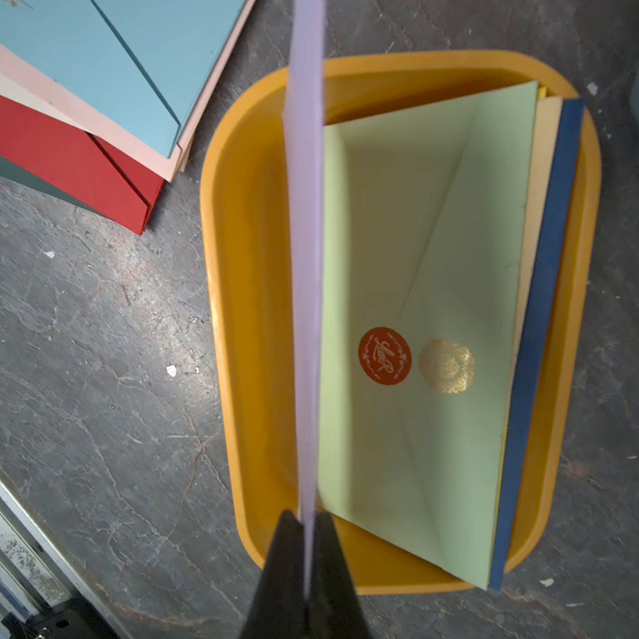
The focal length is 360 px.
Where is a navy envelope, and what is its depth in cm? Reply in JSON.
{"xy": [545, 278], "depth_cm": 15.0}
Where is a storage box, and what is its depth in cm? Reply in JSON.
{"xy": [222, 278], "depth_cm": 16.0}
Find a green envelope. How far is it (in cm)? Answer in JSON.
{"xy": [416, 278], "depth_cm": 16.9}
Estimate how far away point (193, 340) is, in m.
0.232
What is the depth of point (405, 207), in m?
0.164
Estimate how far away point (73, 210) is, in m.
0.214
